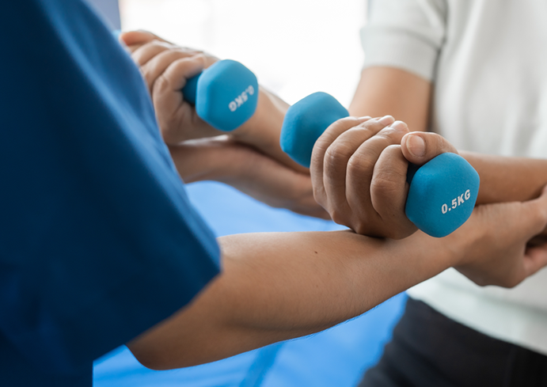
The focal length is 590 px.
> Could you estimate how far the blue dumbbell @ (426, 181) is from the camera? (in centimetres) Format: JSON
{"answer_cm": 38.2}
